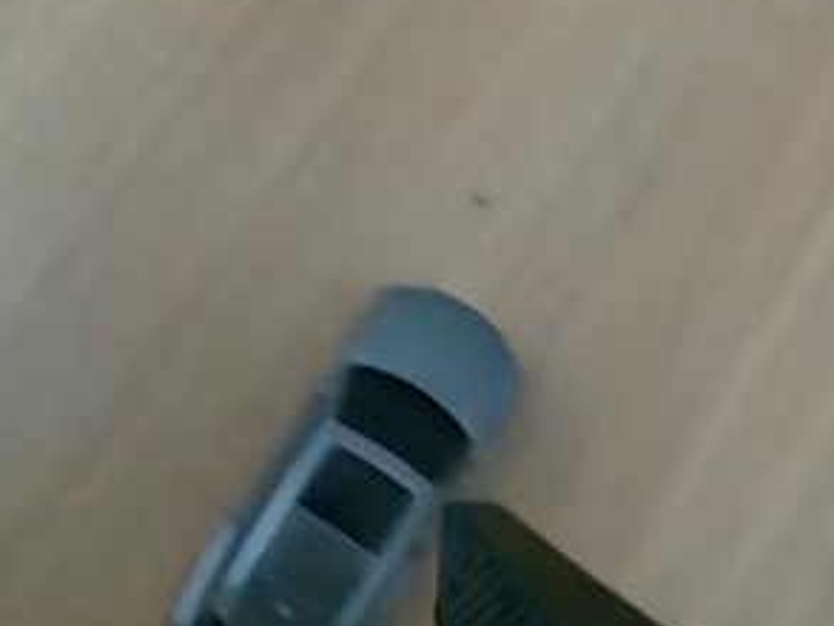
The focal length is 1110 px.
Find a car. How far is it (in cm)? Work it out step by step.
Location: (297, 581)
Edges: (275, 456), (422, 553)
Apparent size = √((422 - 275)² + (553 - 456)²) = 176 px
Actual size ≈ 2.4 cm
Distance from the camera = focal length · actual size / apparent size = 1110 · 2.4 / 176 = 15.1 cm
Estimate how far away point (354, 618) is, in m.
0.15
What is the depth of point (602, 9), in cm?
20.1
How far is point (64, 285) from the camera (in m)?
0.18
